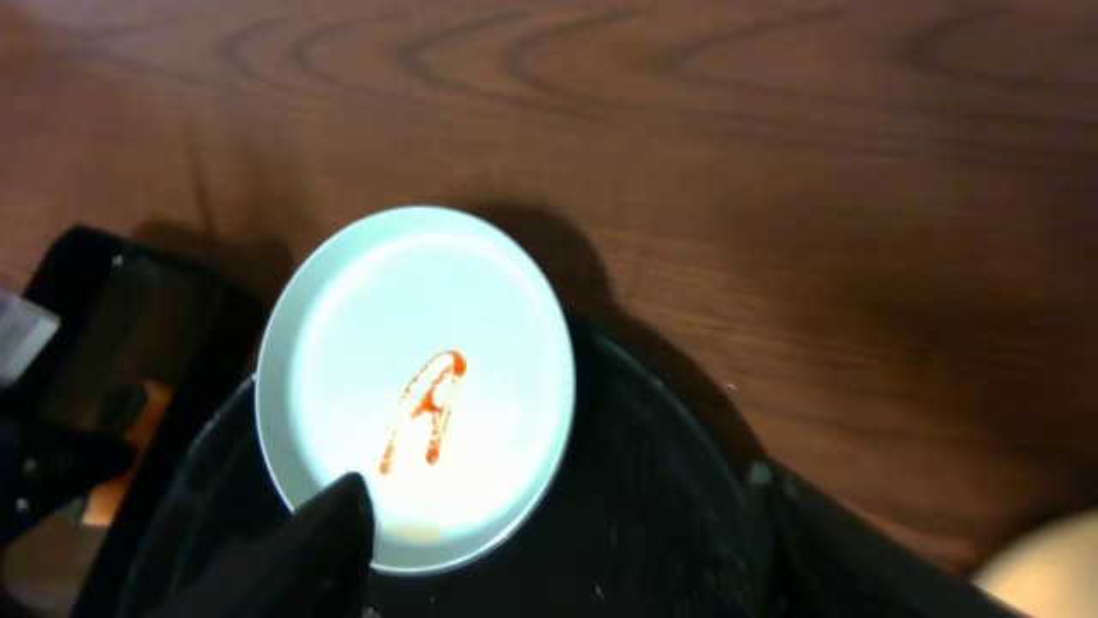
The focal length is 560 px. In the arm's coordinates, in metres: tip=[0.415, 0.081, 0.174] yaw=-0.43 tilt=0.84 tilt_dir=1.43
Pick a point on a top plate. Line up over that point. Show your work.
Top plate: pixel (417, 289)
Where the gripper would land: (662, 519)
Offset right in the image ≈ -0.119 m
Offset up in the image ≈ 0.116 m
Image right, in the arm's axes = (cos(yaw), sin(yaw)) = (cos(-0.43), sin(-0.43)) = (0.909, -0.417)
Image up, in the arm's axes = (-sin(yaw), cos(yaw)) = (0.417, 0.909)
Move = offset right * image right + offset up * image up = -0.119 * (0.909, -0.417) + 0.116 * (0.417, 0.909) = (-0.060, 0.155) m
Goal = tip + move = (0.415, 0.081) + (-0.060, 0.155) = (0.355, 0.236) m
Length of the move = sqrt((-0.060)^2 + 0.155^2) = 0.166 m
Lined up already (within 0.02 m)? 0.166 >= 0.02, so no
